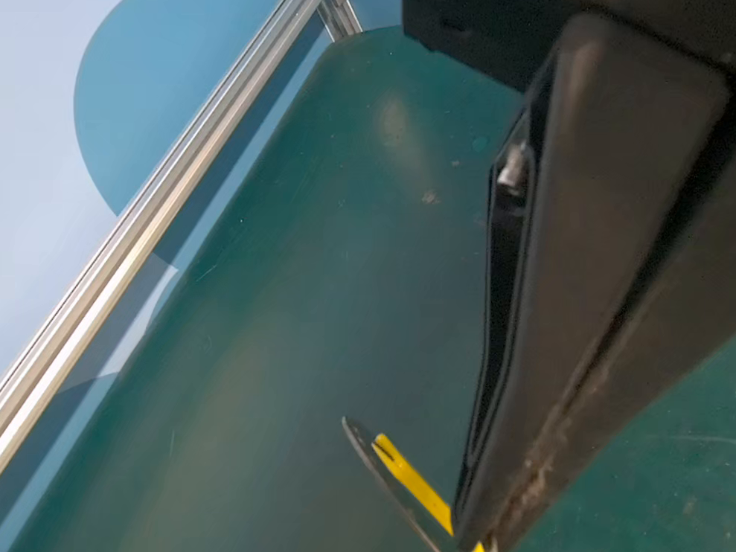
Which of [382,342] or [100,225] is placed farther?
[100,225]

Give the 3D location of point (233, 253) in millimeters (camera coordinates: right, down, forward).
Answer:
(-133, -19, 538)

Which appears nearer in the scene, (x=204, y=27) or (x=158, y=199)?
(x=158, y=199)

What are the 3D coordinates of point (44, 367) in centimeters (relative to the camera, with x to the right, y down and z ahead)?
(-26.0, 7.1, 44.7)

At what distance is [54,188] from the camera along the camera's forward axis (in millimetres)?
489

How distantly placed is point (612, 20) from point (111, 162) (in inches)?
21.38

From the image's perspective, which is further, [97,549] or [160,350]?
[160,350]

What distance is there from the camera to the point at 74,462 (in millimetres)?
473

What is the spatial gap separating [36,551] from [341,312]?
0.304m

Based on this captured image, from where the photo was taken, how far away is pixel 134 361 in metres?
0.514

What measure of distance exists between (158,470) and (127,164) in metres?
0.280

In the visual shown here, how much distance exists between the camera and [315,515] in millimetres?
325

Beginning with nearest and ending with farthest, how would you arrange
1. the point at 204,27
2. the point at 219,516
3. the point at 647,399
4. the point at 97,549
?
the point at 647,399
the point at 219,516
the point at 97,549
the point at 204,27

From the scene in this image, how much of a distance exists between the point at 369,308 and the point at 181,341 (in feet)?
0.653

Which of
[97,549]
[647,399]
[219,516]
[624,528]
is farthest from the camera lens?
[97,549]

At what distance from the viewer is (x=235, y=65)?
22.86 inches

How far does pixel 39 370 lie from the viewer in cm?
44.5

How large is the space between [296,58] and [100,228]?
1.000 ft

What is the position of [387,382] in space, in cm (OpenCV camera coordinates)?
(1.6, 7.3, 35.5)

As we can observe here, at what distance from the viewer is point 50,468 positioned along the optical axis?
1.553ft

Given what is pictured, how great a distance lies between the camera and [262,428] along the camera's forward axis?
1.275 feet

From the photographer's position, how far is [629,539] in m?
0.233

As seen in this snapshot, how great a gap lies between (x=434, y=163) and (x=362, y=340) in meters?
0.177
